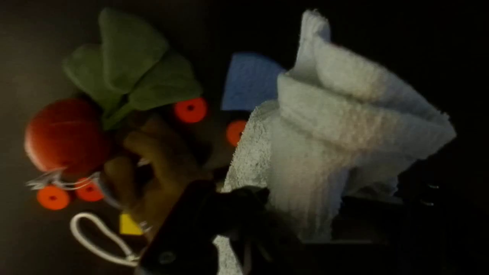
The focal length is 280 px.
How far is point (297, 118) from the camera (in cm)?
12.1
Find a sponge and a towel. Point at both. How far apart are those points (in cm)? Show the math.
Sponge: at (250, 81), depth ≈ 32.3 cm
Towel: at (336, 126), depth ≈ 11.1 cm
Gap in the image plane ≈ 6.8 cm
Depth gap = 32.3 - 11.1 = 21.2 cm
Total distance = √(gap in the image plane² + depth gap²) = √(6.8² + 21.2²) = 22.3 cm
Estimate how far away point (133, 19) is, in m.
0.28
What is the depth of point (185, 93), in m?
0.31
